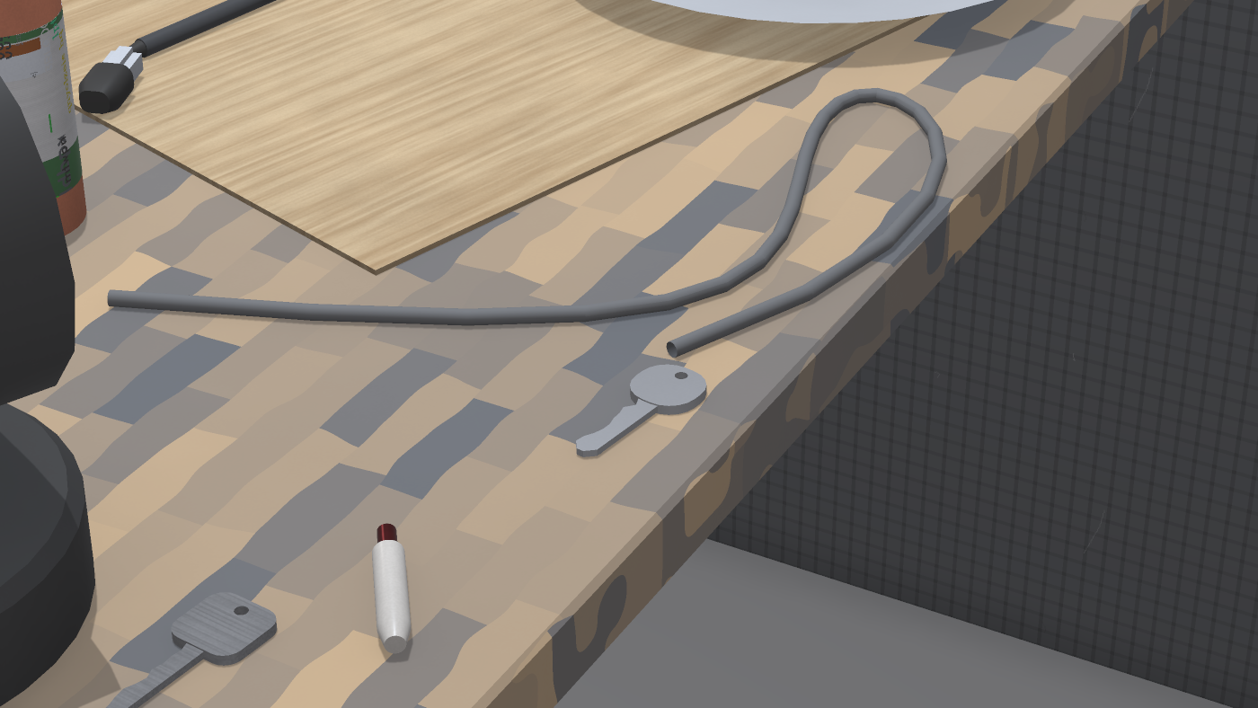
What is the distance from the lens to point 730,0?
40.95 inches

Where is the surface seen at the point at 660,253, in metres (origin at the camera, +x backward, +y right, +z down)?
(-0.908, 0.010, -0.033)

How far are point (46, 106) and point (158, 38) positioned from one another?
0.140 meters

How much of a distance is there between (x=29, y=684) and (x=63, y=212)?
0.243 m

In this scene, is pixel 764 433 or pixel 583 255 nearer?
pixel 764 433

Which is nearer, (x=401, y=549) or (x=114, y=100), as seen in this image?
(x=401, y=549)

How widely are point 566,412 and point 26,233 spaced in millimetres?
208

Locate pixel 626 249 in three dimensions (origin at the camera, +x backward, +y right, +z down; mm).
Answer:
(-910, -1, -34)

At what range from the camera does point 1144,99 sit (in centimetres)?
154.9

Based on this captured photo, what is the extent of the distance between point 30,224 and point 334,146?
303 mm

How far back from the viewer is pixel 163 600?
75.0 centimetres

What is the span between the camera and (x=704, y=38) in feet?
3.413

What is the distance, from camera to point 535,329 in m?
0.868

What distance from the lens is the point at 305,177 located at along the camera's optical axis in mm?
948

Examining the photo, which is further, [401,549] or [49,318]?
[401,549]

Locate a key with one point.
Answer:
[649, 400]

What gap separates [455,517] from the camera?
30.79 inches

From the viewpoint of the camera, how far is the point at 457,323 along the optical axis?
86.7cm
